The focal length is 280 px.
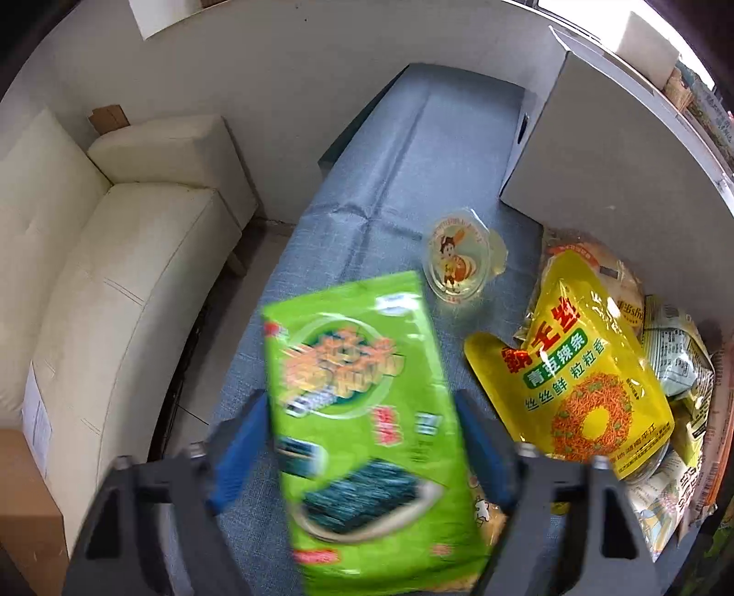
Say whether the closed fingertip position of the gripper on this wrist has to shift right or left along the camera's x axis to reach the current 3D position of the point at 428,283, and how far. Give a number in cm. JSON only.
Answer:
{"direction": "right", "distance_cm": 3.2}

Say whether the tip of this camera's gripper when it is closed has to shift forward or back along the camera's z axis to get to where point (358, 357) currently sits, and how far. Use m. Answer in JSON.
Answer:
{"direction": "back", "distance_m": 0.027}

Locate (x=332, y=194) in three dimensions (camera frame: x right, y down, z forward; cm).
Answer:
(-1.8, -7.4, 15.8)

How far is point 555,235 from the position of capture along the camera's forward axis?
0.145 metres

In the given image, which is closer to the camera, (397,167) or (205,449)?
(205,449)

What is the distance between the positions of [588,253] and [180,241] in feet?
2.090

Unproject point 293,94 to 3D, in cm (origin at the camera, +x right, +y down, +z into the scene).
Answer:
(-11.5, -37.3, 35.2)

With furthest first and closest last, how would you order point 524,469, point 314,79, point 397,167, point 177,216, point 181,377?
1. point 181,377
2. point 177,216
3. point 314,79
4. point 397,167
5. point 524,469

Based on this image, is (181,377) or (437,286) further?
(181,377)

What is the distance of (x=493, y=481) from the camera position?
0.066 m

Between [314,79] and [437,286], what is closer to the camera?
[437,286]

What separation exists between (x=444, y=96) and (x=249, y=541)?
36.6cm

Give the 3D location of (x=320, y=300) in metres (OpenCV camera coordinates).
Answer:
(-0.017, -0.007, 0.114)

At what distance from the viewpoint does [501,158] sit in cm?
16.9

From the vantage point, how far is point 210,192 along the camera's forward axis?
52.1 cm

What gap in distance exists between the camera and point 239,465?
0.074 metres

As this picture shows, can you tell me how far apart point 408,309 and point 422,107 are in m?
0.201

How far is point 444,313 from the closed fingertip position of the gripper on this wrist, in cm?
5.4

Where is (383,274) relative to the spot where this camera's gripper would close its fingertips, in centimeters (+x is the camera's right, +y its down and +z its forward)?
(1.1, -5.6, 0.8)

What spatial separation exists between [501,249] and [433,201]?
0.061m

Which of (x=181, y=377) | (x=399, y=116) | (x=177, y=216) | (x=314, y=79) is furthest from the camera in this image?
(x=181, y=377)

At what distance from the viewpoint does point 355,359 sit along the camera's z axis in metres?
0.104

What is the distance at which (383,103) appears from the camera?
19.8cm

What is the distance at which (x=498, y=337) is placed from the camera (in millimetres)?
123

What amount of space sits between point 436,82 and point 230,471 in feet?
1.149

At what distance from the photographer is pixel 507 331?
5.05 inches

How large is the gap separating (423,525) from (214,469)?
72 mm
